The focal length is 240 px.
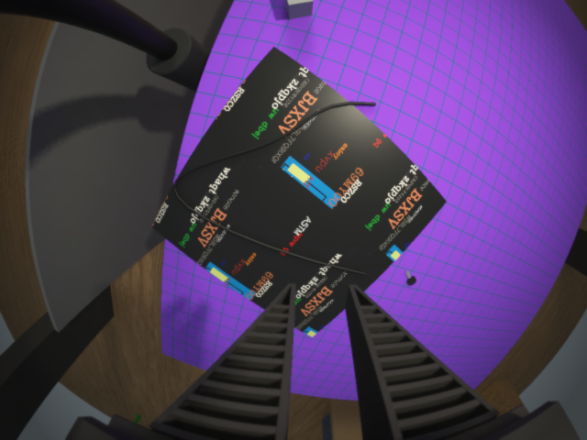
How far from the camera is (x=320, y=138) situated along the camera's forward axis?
13.81 inches

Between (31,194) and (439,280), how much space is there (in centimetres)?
86.4

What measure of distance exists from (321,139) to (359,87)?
0.347 ft

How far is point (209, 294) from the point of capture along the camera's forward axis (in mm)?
443

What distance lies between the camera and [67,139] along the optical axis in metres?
0.336

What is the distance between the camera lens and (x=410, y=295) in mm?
436

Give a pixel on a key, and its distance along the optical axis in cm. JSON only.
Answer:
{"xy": [410, 279], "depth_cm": 42.0}

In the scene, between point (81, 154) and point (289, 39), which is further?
point (81, 154)

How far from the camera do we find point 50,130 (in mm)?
279

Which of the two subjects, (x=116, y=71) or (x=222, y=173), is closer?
(x=222, y=173)

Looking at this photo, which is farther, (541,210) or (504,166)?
(541,210)

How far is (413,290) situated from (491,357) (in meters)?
0.545

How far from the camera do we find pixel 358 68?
31.5cm

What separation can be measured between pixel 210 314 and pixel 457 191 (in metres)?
0.547

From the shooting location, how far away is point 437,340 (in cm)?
48.0

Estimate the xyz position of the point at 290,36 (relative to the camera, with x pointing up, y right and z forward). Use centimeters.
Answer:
(28.9, -0.5, 30.1)

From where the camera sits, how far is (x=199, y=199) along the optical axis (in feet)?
1.258

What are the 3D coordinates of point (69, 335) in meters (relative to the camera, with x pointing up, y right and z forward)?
(-0.632, -1.222, 0.788)
